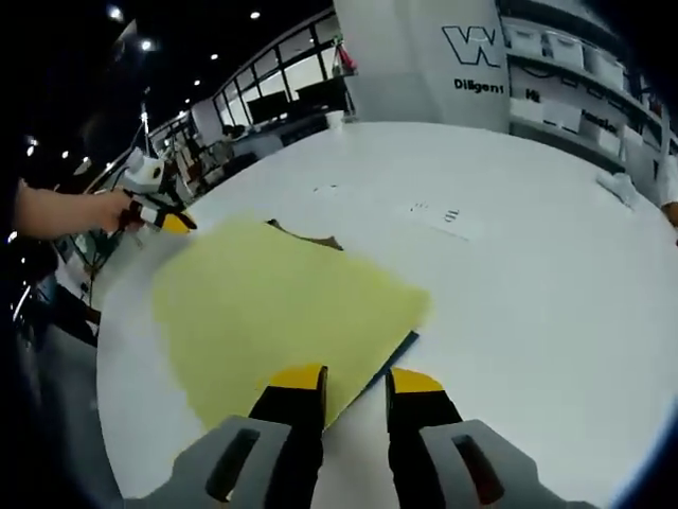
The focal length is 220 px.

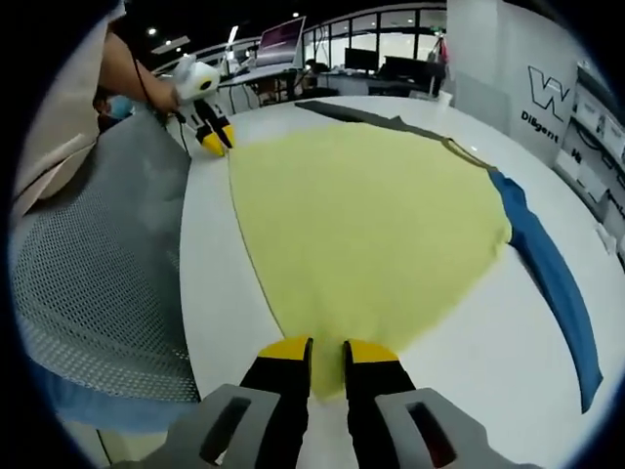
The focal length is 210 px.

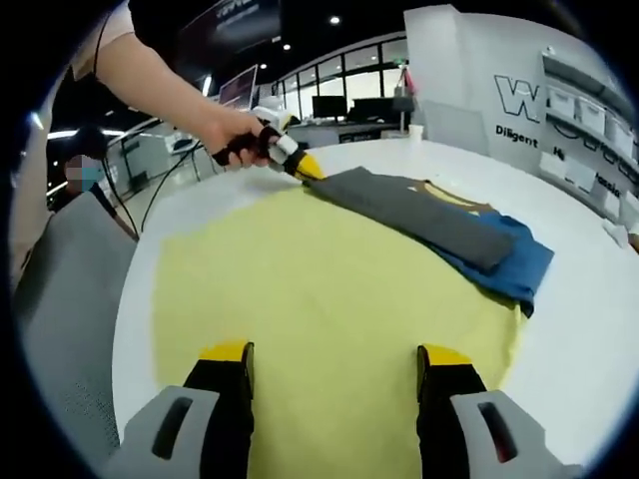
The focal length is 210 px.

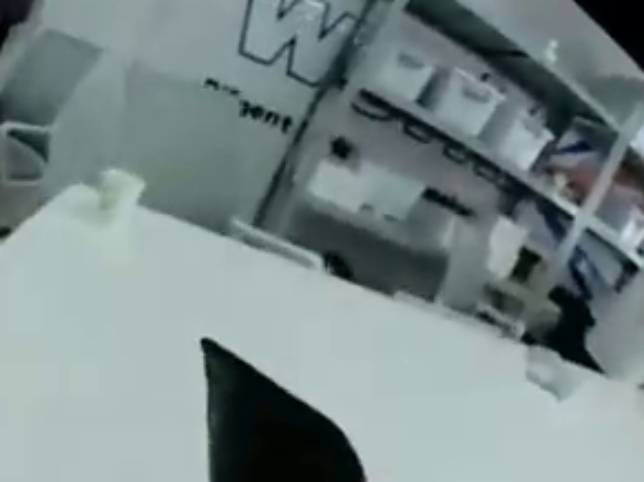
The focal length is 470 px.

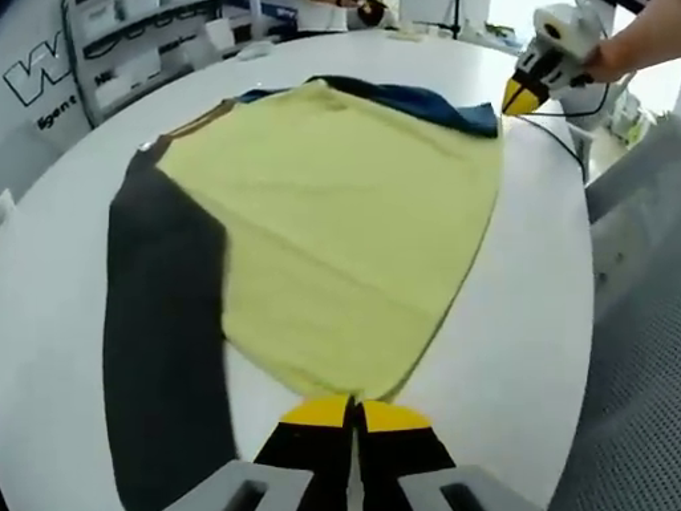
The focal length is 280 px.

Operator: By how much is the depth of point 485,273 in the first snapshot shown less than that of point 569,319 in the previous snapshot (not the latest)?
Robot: 2.345 metres
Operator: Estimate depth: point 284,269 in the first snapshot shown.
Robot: 0.237 metres
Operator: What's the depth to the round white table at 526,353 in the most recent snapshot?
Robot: 0.128 metres
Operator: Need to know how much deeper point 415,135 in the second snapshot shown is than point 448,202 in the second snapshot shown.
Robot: 0.146 metres
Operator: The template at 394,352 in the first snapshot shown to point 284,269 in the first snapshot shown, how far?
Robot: 0.147 metres
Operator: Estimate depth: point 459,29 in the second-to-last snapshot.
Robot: 2.204 metres
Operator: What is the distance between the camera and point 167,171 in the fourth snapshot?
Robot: 1.009 metres
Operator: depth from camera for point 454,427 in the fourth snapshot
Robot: 0.605 metres
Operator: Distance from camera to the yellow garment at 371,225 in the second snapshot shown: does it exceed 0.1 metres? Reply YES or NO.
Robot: YES
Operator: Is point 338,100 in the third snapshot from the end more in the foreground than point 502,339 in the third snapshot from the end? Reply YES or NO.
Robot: NO
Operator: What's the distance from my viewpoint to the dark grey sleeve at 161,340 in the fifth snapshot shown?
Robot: 0.141 metres
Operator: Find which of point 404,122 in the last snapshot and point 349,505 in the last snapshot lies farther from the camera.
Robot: point 404,122 in the last snapshot
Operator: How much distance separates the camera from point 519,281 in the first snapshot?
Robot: 0.165 metres
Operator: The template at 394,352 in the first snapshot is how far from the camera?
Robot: 0.151 metres
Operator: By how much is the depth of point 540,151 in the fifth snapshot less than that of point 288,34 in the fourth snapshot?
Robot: 2.042 metres
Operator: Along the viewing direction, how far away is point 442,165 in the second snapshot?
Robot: 0.276 metres
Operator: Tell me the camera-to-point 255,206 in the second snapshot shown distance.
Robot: 0.213 metres
